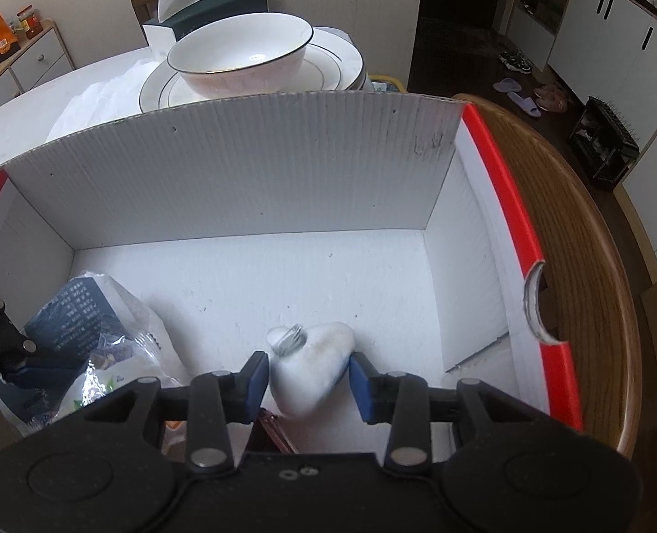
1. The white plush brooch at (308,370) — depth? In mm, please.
135 millimetres.
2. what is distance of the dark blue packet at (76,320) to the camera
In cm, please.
14.1 centimetres.
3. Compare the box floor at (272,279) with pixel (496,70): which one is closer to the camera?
The box floor at (272,279).
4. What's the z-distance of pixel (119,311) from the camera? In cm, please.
15.4 centimetres.
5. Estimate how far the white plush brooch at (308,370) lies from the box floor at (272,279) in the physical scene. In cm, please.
9.2 centimetres.
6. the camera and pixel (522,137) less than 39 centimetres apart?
Yes.
